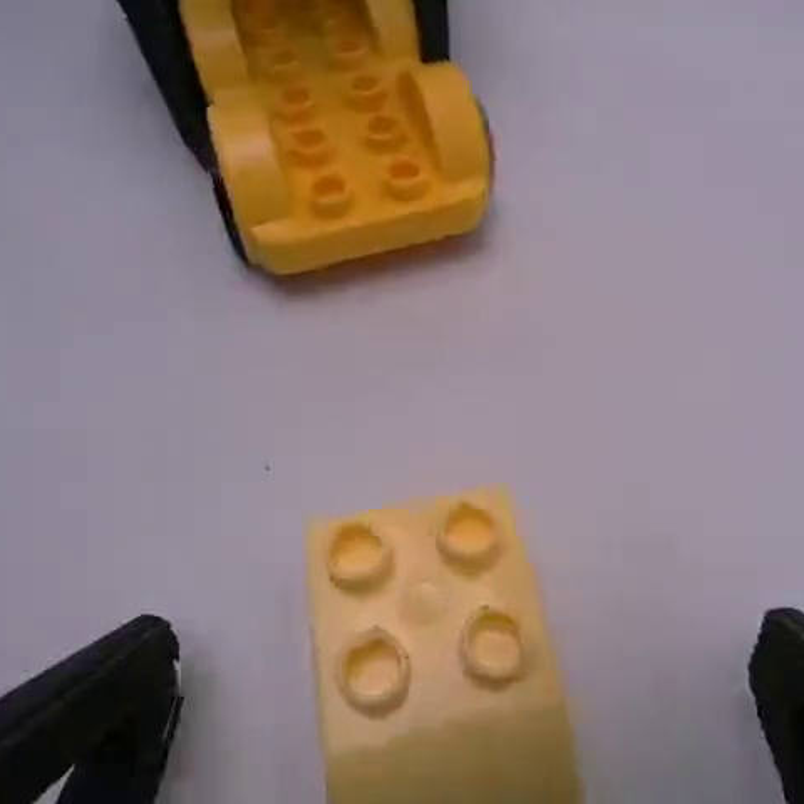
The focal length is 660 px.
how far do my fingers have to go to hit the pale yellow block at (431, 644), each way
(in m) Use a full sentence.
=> Your fingertips get to the pale yellow block at (431, 644) if you move the hand 0.005 m to the left, 0.004 m up and 0.002 m back.
